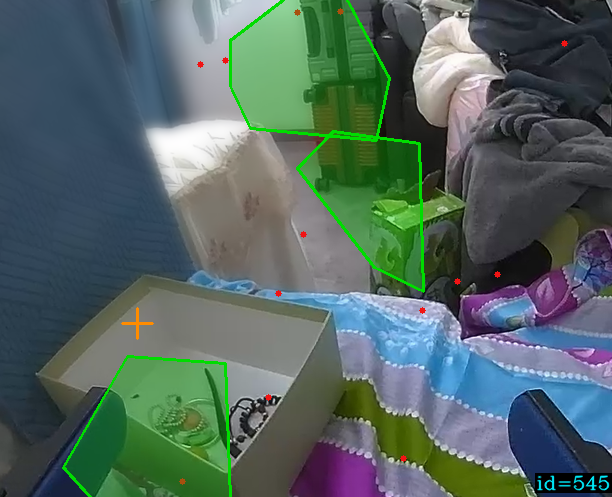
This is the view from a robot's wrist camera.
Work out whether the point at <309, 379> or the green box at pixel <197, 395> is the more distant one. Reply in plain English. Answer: The green box at pixel <197, 395>, it's more distant.
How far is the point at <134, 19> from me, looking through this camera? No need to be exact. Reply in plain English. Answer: Close to 2131 millimeters.
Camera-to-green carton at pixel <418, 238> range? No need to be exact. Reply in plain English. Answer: It's about 883 millimeters away.
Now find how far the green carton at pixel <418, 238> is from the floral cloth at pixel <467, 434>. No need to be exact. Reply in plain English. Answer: Around 537 millimeters.
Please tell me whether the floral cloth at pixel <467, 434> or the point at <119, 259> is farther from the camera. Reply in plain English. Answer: The point at <119, 259> is the farther one.
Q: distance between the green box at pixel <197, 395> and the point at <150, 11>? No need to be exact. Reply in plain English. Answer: The distance is about 2350 millimeters.
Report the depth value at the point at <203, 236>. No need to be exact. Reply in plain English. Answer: It's about 735 millimeters away.
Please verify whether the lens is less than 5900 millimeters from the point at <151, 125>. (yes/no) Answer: Yes.
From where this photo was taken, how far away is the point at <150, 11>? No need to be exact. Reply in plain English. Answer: 2172 millimeters or so.
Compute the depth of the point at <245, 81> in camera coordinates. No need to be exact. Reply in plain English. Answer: The depth is 2377 millimeters.
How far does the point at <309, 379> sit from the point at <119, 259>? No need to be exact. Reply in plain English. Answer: Close to 294 millimeters.
